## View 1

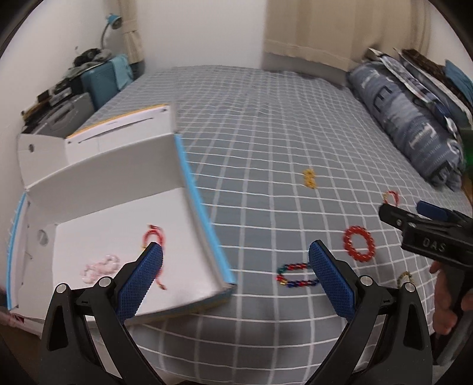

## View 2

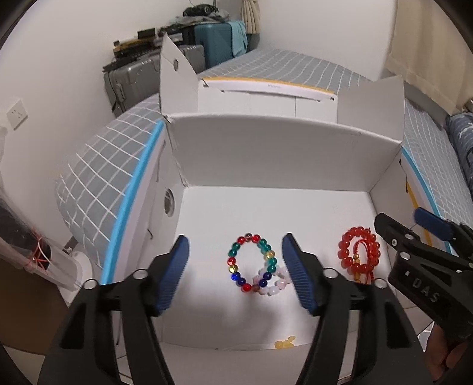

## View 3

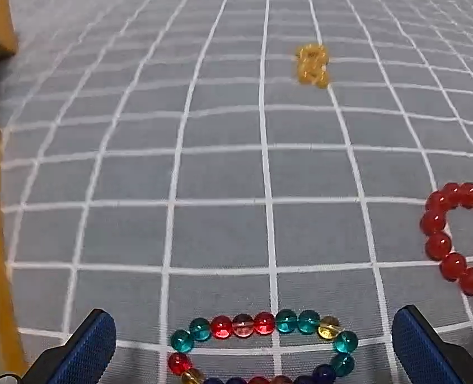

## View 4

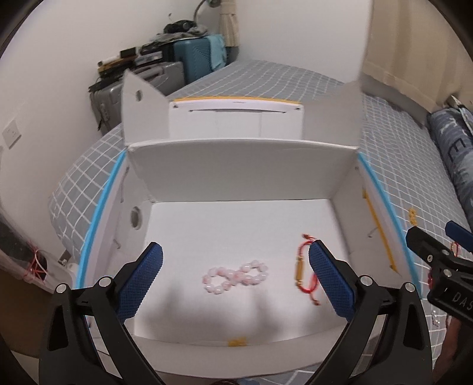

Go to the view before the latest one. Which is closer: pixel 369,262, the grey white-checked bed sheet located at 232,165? pixel 369,262
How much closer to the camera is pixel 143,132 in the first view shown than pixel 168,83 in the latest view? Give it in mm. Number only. 282
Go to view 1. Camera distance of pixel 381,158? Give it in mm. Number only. 472
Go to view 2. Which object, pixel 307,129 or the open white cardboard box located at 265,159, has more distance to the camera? open white cardboard box located at 265,159
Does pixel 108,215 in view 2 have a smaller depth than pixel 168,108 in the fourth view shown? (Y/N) Y.
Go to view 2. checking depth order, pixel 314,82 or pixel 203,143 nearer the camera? pixel 203,143
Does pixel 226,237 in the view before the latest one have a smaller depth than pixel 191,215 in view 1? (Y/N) Y.
